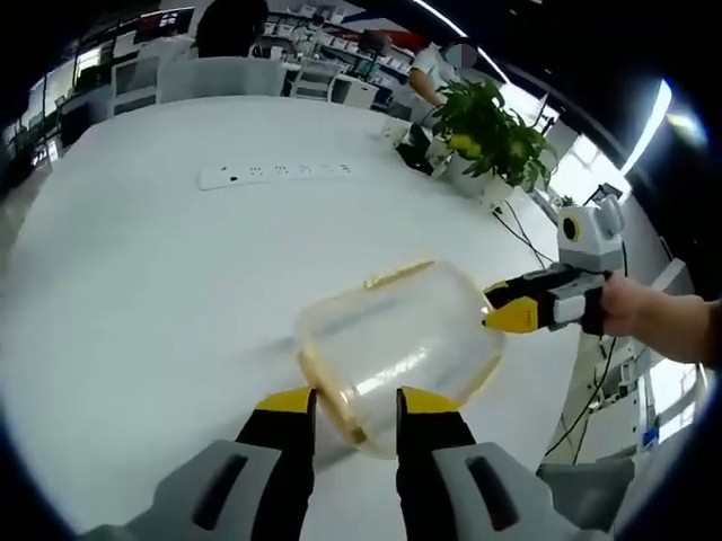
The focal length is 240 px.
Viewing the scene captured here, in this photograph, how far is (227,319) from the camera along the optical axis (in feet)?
0.60

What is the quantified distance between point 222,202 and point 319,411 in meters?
0.26

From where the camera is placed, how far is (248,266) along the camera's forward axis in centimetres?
22.1

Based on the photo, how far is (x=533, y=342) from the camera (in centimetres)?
32.0

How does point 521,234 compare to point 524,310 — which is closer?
point 524,310

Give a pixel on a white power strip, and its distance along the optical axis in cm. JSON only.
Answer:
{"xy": [276, 173], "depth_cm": 33.0}

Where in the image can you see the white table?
[135,282]

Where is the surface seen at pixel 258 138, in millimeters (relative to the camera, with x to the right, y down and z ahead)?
(-195, -282, 386)

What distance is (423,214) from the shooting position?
409mm

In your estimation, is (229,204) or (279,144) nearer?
(229,204)

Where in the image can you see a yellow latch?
[333, 389]

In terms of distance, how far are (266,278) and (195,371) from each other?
111mm

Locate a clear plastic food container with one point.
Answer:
(401, 338)

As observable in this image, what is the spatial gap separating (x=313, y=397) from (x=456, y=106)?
2.088 feet

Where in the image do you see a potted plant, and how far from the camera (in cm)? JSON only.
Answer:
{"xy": [485, 124], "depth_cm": 40.4}

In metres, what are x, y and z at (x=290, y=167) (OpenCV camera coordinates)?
(-0.109, -0.185, 0.353)

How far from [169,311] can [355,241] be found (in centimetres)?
22.6

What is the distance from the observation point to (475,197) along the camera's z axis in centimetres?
55.9

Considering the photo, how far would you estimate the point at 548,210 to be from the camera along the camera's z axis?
238.3 cm

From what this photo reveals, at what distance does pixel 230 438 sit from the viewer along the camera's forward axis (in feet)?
0.42

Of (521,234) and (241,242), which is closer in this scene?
(241,242)

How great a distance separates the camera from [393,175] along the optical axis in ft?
1.53
